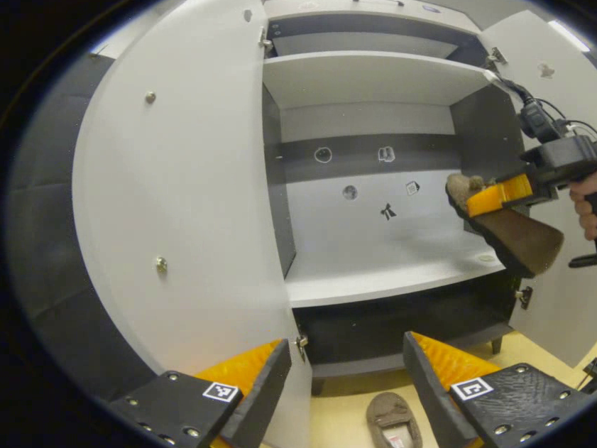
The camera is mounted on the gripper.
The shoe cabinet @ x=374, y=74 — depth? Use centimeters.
37.5 cm, roughly.
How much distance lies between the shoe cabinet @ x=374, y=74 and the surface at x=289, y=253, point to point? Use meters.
My estimate is 0.496 m.
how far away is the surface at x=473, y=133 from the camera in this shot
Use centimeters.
Depth: 42.5 cm.
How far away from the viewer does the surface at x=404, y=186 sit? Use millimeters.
Roughly 535 mm.
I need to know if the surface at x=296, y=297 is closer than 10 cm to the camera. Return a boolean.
false
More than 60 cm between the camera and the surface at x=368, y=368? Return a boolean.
false
